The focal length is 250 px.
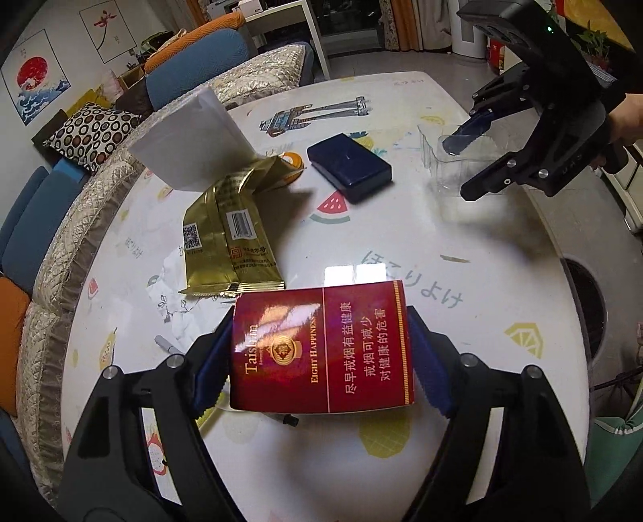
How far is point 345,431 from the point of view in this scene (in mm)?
128

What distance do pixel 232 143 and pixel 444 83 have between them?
1.826m

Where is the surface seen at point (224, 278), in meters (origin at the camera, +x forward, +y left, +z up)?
(0.206, 0.088, -0.024)

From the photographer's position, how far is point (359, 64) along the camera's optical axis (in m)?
1.835

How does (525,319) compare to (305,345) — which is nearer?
(305,345)

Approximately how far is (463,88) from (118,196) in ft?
6.875

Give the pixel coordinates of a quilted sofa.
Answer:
(68,224)

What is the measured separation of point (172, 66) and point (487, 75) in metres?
2.398

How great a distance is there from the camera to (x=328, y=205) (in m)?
0.237

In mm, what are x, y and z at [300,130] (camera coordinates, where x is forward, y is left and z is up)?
(338, 34, 179)

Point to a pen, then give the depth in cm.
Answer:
[168, 345], 19.3 cm

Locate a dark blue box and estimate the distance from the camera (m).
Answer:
[349, 166], 0.230 m

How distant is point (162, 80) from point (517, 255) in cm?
190.5

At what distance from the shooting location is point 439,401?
6.3cm

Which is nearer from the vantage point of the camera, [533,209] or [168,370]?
[168,370]

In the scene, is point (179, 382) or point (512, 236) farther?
point (512, 236)

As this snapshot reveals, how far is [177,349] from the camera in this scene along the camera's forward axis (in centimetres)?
18.8

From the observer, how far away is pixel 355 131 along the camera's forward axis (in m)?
0.304

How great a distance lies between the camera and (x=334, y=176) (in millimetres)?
230

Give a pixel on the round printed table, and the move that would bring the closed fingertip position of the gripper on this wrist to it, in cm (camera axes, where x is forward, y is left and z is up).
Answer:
(402,249), offset (6.1, -6.3, 3.6)

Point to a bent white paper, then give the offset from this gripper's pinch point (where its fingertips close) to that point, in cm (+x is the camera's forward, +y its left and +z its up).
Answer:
(188, 140), offset (3.2, 10.7, 12.2)

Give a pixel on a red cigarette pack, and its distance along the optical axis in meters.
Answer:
(321,349), 0.091 meters

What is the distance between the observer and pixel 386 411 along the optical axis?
0.425ft
